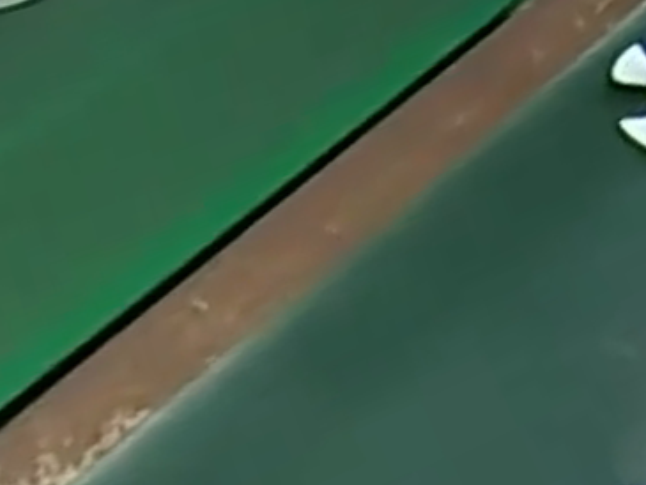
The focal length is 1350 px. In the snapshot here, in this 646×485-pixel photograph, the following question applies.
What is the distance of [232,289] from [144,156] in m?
0.159

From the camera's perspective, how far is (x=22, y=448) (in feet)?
1.672

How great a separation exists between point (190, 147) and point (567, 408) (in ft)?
0.877

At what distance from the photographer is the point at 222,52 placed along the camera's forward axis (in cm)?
66.7

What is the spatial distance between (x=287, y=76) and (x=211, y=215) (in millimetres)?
79

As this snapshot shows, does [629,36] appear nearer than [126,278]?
Yes

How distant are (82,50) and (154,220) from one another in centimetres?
9.0

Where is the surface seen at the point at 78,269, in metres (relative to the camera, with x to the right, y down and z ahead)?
(-0.120, 0.014, 0.681)

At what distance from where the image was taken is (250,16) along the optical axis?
66.3 cm

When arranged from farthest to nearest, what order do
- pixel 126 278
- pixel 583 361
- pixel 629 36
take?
pixel 126 278 → pixel 629 36 → pixel 583 361

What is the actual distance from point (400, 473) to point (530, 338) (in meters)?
0.071

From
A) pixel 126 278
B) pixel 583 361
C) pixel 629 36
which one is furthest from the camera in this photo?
pixel 126 278

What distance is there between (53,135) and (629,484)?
1.110 ft

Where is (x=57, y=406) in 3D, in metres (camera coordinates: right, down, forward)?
(-0.100, 0.062, 0.521)

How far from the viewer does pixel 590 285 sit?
1.709 feet

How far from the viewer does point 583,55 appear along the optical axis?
58.4 cm

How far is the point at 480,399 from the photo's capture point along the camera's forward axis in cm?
48.1

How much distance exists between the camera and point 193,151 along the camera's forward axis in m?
0.678

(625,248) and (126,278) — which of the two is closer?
(625,248)

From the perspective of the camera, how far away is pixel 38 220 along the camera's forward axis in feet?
2.221

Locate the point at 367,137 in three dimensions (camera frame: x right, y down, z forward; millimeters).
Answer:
(19, -44, 570)

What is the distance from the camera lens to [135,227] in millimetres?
683
